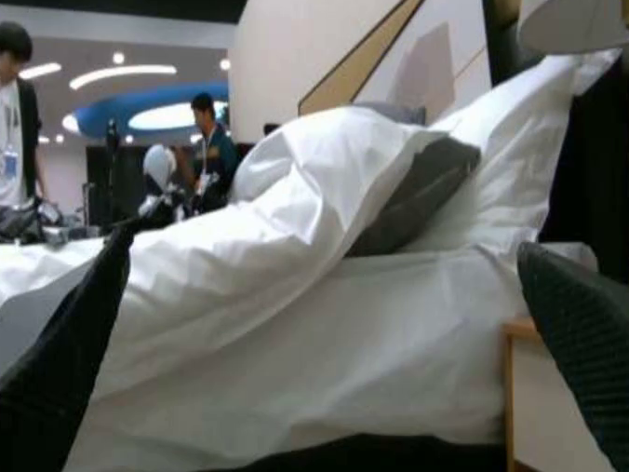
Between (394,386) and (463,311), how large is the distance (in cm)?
15.1

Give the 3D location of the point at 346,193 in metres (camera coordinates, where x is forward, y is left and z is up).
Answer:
(0.680, -0.047, 0.047)

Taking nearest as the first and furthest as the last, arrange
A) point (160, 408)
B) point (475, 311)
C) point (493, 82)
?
point (160, 408)
point (475, 311)
point (493, 82)

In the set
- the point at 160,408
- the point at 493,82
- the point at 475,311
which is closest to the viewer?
the point at 160,408

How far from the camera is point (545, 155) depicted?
2.849ft

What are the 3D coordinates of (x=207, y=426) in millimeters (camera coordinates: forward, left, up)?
(573, 139, -185)

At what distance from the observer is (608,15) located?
71.9 cm

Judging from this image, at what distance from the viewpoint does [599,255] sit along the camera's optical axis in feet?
2.95

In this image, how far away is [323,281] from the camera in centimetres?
65.5

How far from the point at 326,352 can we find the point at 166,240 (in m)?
0.25

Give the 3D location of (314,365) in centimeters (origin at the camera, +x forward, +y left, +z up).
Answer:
(62.8, 0.0, -13.5)

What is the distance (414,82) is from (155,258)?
3.427 ft

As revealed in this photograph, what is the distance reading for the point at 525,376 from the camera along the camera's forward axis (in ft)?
2.25

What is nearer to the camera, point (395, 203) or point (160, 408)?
point (160, 408)

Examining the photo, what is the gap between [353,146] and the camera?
0.73m

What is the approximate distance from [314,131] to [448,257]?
0.876ft

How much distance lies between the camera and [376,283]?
0.69 m

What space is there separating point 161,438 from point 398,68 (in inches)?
46.83

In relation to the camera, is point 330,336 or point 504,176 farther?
point 504,176

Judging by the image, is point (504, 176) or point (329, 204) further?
point (504, 176)

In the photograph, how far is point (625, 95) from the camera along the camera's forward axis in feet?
2.84

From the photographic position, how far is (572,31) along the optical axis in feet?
2.38

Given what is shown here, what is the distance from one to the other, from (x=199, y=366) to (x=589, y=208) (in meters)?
0.77
